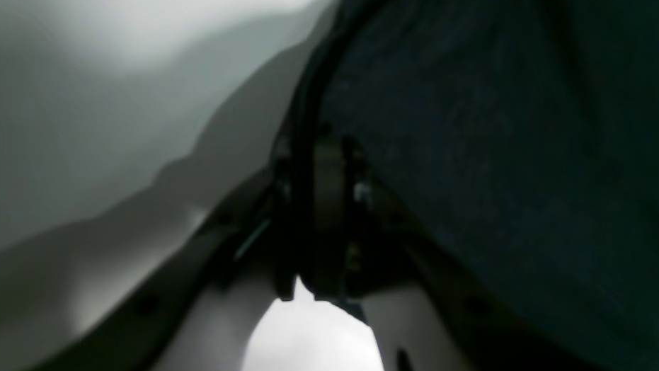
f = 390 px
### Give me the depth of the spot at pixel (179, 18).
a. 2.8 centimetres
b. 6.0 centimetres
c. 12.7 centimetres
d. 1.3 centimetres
c. 12.7 centimetres

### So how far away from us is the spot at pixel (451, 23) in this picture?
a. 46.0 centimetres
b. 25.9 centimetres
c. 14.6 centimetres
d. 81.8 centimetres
c. 14.6 centimetres

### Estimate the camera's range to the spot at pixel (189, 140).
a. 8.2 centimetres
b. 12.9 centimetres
b. 12.9 centimetres

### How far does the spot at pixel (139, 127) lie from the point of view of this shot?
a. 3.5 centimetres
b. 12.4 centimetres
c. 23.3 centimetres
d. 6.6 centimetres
b. 12.4 centimetres

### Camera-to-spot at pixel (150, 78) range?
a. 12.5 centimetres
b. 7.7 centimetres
a. 12.5 centimetres

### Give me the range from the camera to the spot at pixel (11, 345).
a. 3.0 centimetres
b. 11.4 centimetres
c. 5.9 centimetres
b. 11.4 centimetres

